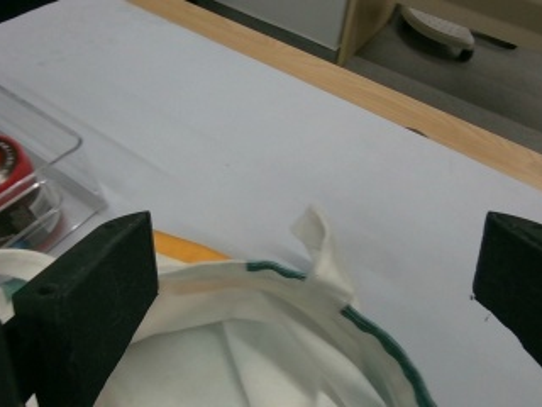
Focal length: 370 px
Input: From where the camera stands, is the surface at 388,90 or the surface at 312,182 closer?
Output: The surface at 312,182
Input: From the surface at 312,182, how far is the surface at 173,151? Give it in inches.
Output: Approx. 5.7in
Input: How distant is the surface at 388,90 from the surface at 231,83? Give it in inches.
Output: Approx. 8.6in
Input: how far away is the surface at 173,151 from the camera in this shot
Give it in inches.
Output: Approx. 15.0in
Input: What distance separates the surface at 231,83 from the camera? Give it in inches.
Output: Approx. 18.1in
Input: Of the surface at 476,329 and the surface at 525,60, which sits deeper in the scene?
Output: The surface at 525,60
